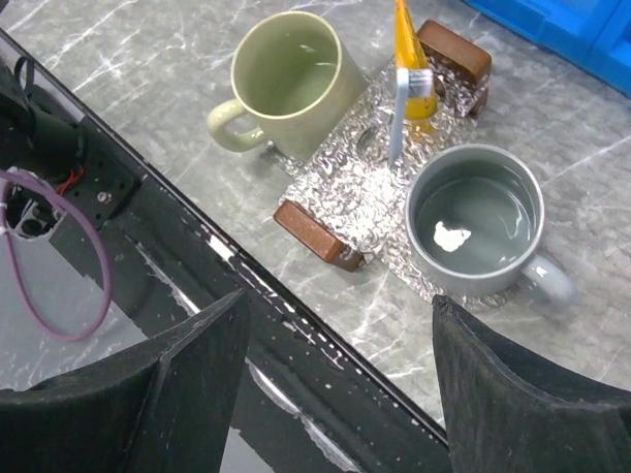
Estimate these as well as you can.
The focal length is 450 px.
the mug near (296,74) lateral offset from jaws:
left by 1.9 inches
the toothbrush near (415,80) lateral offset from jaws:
right by 1.3 inches
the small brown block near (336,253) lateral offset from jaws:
left by 0.3 inches
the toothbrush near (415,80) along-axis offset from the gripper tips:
4.6 inches
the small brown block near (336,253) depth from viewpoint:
12.8 inches
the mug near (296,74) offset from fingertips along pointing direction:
12.1 inches
